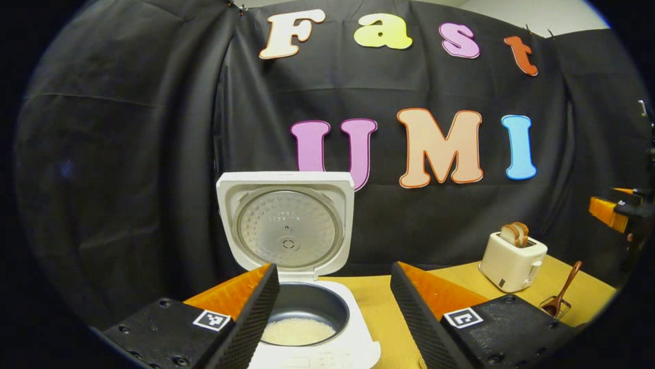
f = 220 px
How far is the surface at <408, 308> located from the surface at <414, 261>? 27.9 in
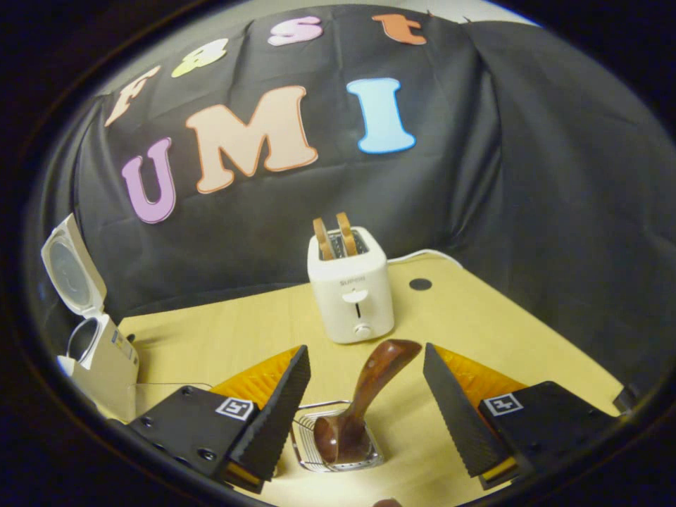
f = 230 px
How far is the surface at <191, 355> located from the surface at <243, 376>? 17.5 in
